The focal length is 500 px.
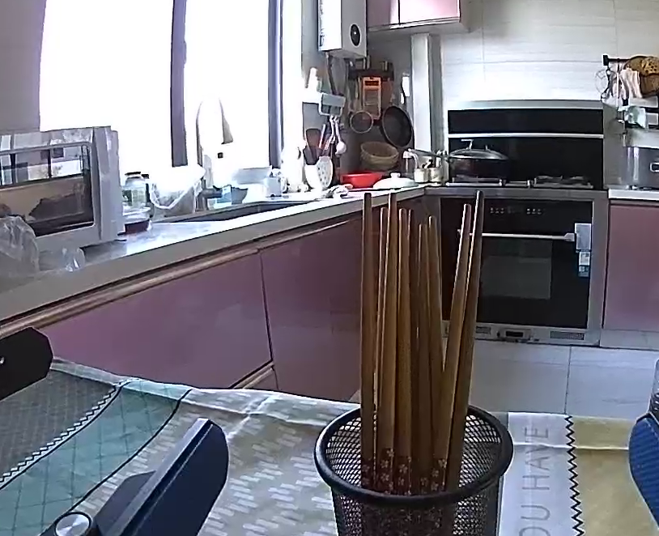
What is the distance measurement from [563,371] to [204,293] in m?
1.662

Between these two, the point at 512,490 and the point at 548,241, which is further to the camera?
the point at 548,241

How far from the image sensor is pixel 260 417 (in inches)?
16.26

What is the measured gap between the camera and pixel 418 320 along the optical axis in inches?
10.38

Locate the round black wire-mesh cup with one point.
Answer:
[419,523]

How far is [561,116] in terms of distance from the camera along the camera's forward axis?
2.425m

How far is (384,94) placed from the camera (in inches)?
113.17

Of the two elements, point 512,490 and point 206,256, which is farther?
point 206,256

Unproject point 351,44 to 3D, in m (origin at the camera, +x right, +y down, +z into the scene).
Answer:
(0.082, -1.228, 2.547)

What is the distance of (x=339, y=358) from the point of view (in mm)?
1716

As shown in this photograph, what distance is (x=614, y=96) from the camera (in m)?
2.325

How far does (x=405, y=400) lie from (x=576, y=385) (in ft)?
6.367

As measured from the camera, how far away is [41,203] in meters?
0.867

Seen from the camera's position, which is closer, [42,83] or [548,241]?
[42,83]

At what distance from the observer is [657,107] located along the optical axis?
2208 mm

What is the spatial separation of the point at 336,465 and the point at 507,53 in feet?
9.555

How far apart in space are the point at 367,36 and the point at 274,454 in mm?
2818

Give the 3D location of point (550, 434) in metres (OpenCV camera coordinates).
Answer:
(0.166, 0.129, 0.339)
